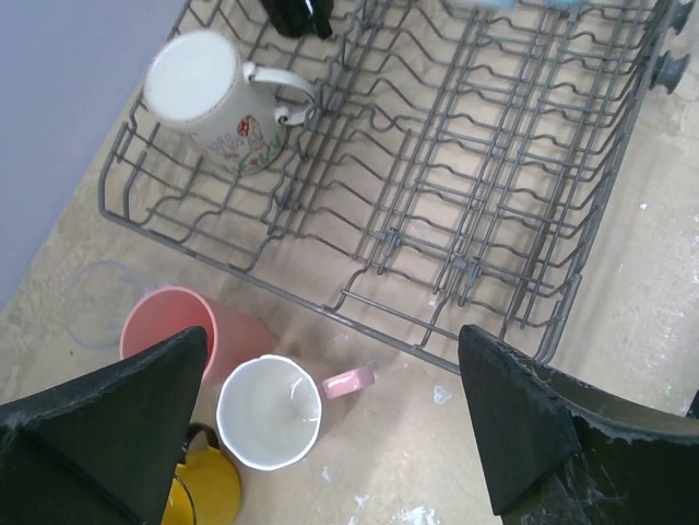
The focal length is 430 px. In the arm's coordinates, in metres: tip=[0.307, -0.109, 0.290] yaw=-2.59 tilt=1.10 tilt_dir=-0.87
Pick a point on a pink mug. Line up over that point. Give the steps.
Pink mug: at (269, 410)
Going straight down, the gripper lands at: (408, 356)
Gap right in the image ≈ -0.137 m
Gap up in the image ≈ -0.045 m
Image right, in the arm's axes = (cos(yaw), sin(yaw)) = (cos(-2.59), sin(-2.59)) = (-0.852, -0.524)
Image up, in the arm's axes = (-sin(yaw), cos(yaw)) = (0.524, -0.852)
Move = gap right × image right + gap up × image up = -0.137 × (-0.852, -0.524) + (-0.045) × (0.524, -0.852) = (0.093, 0.110) m
Target = tip + move = (0.307, -0.109) + (0.093, 0.110) = (0.400, 0.001) m
Length of the move = √(0.093² + 0.110²) = 0.144 m
Lined up to begin with (within 0.02 m)? 0.144 ≥ 0.02, so no
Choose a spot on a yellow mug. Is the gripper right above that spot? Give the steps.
Yellow mug: at (202, 492)
Going straight down, the gripper lands at: (408, 356)
Gap right in the image ≈ -0.182 m
Gap up in the image ≈ -0.110 m
Image right, in the arm's axes = (cos(yaw), sin(yaw)) = (cos(-2.59), sin(-2.59)) = (-0.852, -0.524)
Image up, in the arm's axes = (-sin(yaw), cos(yaw)) = (0.524, -0.852)
Move = gap right × image right + gap up × image up = -0.182 × (-0.852, -0.524) + (-0.110) × (0.524, -0.852) = (0.097, 0.189) m
Target = tip + move = (0.307, -0.109) + (0.097, 0.189) = (0.404, 0.080) m
Length of the move = √(0.097² + 0.189²) = 0.212 m
Lined up (within 0.02 m)? 0.212 ≥ 0.02, so no
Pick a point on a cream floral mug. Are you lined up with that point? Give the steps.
Cream floral mug: at (213, 104)
Going straight down, the gripper lands at: (408, 356)
Gap right in the image ≈ -0.159 m
Gap up in the image ≈ 0.219 m
Image right, in the arm's axes = (cos(yaw), sin(yaw)) = (cos(-2.59), sin(-2.59)) = (-0.852, -0.524)
Image up, in the arm's axes = (-sin(yaw), cos(yaw)) = (0.524, -0.852)
Move = gap right × image right + gap up × image up = -0.159 × (-0.852, -0.524) + 0.219 × (0.524, -0.852) = (0.250, -0.103) m
Target = tip + move = (0.307, -0.109) + (0.250, -0.103) = (0.557, -0.212) m
Length of the move = √(0.250² + (-0.103)²) = 0.270 m
Lined up (within 0.02 m)? 0.270 ≥ 0.02, so no
